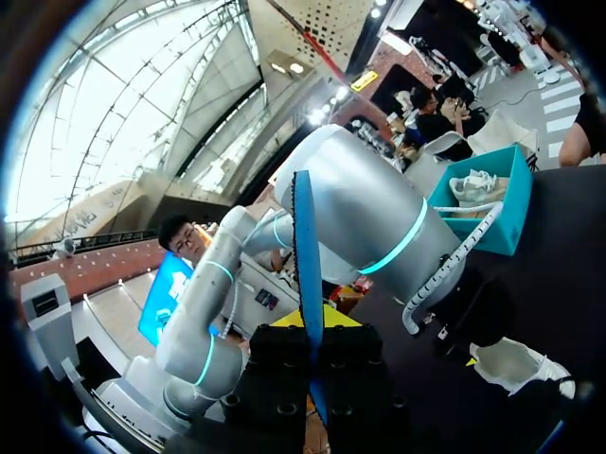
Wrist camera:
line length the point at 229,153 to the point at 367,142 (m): 4.60
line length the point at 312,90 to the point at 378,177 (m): 7.02
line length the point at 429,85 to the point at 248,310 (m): 6.12
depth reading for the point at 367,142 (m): 4.28
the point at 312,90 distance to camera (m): 5.38
